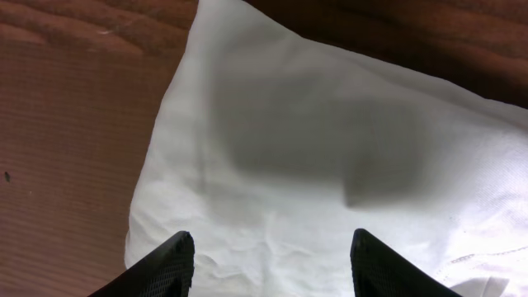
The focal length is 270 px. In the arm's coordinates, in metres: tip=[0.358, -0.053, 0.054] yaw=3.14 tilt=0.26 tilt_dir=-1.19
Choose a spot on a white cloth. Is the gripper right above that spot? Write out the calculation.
White cloth: pixel (318, 143)
Where the gripper would land: (274, 191)
Gap right in the image ≈ 0.023 m
Gap up in the image ≈ 0.027 m
Image right, in the arm's axes = (cos(yaw), sin(yaw)) = (cos(3.14), sin(3.14)) = (-1.000, 0.002)
Image up, in the arm's axes = (-sin(yaw), cos(yaw)) = (-0.002, -1.000)
Move = gap right × image right + gap up × image up = 0.023 × (-1.000, 0.002) + 0.027 × (-0.002, -1.000) = (-0.023, -0.027) m
New position = tip + move = (0.358, -0.053) + (-0.023, -0.027) = (0.335, -0.080) m
Length of the move = √((-0.023)² + (-0.027)²) = 0.035 m
Lined up (within 0.02 m)? 0.035 ≥ 0.02, so no
